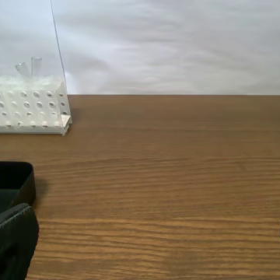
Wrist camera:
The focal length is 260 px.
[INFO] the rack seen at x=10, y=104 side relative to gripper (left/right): left
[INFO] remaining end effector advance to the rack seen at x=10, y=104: 33.3 cm
